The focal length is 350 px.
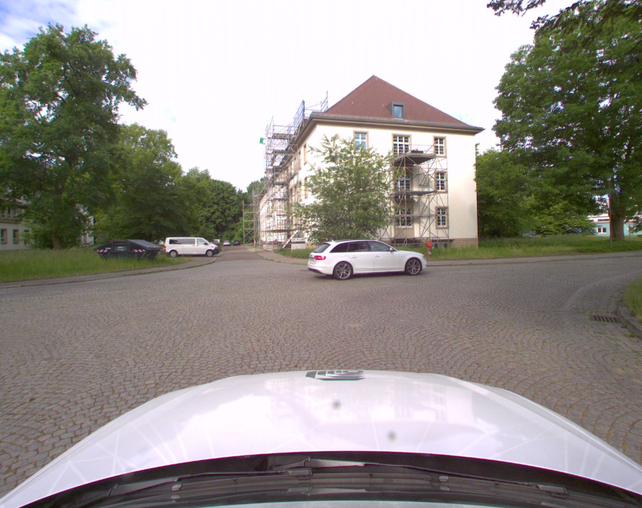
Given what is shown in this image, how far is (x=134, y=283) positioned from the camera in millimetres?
12577

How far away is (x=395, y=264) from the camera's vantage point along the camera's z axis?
1317 centimetres

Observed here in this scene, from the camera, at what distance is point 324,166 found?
3152cm

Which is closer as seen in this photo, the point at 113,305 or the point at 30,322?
the point at 30,322

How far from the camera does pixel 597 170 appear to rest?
23.4 metres

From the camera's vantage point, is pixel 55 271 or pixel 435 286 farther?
pixel 55 271

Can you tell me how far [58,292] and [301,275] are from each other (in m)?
7.84

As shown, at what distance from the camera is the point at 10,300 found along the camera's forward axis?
9.97 m

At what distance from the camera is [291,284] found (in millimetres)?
11579

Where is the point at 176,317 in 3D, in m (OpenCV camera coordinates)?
(-2.85, 1.22, 7.15)

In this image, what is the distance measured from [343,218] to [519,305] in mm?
19306

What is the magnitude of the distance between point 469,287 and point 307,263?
5325mm

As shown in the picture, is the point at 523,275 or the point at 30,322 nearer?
the point at 30,322

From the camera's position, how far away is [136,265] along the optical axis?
20577 millimetres

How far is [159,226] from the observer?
170ft

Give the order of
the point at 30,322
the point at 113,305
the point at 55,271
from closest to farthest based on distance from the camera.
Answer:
the point at 30,322 → the point at 113,305 → the point at 55,271

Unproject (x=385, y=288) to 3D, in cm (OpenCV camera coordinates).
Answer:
(186, 97, 1022)

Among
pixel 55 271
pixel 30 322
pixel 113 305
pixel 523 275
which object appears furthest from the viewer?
pixel 55 271

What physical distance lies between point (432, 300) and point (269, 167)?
1498 inches

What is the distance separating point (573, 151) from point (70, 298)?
2935 cm

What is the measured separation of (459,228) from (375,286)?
27.6m

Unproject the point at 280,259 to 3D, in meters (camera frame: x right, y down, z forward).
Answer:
(-3.04, 0.34, 26.77)

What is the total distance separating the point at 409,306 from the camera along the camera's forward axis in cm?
780
